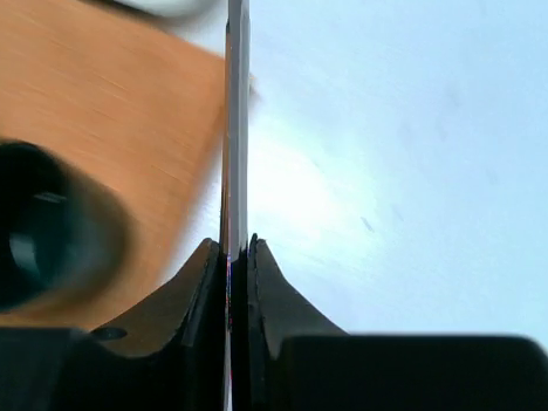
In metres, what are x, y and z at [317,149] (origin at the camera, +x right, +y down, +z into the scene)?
(0.030, -0.039, 0.324)

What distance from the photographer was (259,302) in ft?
0.305

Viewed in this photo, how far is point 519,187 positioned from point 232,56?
0.215 meters

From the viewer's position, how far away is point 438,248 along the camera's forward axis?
1.025ft

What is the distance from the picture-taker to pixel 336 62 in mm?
334

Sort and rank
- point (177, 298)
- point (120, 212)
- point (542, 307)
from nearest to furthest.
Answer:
point (177, 298) < point (120, 212) < point (542, 307)

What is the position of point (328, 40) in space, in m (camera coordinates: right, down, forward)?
(0.040, -0.122, 0.337)

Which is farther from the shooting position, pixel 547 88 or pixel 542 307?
pixel 547 88

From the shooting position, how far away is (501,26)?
0.338 m

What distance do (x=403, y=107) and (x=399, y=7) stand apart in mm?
78

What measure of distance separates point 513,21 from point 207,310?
347mm

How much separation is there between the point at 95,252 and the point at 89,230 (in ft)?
0.062

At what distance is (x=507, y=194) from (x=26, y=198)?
32.1 centimetres

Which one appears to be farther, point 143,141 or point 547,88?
point 547,88

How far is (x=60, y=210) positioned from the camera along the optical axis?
30.4cm

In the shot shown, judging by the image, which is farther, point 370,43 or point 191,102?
point 370,43

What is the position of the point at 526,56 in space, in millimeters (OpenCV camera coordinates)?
(182, -107, 335)

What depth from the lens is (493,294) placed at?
30.8cm

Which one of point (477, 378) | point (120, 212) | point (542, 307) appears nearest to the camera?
point (477, 378)

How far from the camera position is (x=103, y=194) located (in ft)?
0.882

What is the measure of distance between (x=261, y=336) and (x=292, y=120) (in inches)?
10.45

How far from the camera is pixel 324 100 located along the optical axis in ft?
1.082

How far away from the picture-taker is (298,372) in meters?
0.032
